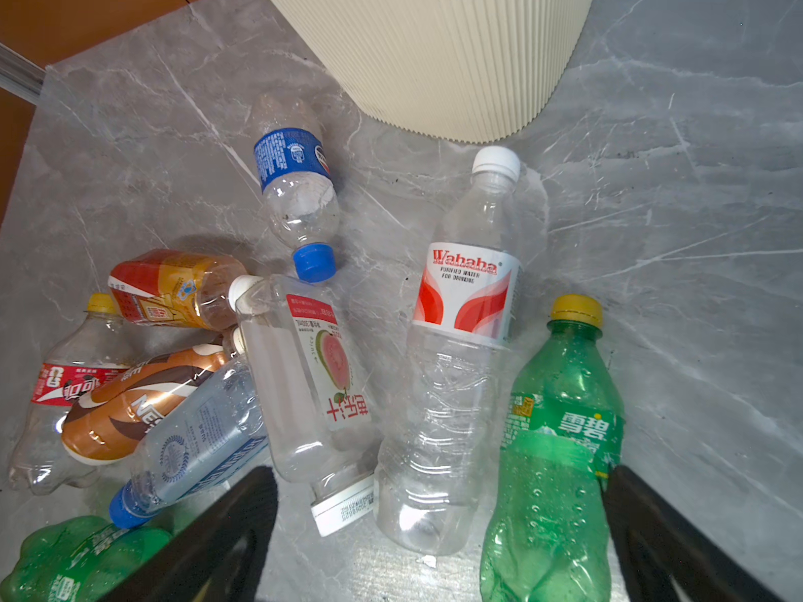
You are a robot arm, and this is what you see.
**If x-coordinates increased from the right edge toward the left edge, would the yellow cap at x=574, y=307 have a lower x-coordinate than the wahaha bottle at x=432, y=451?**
yes

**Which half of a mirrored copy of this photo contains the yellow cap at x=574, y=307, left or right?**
left

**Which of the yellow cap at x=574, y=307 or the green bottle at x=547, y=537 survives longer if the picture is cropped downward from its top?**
the green bottle

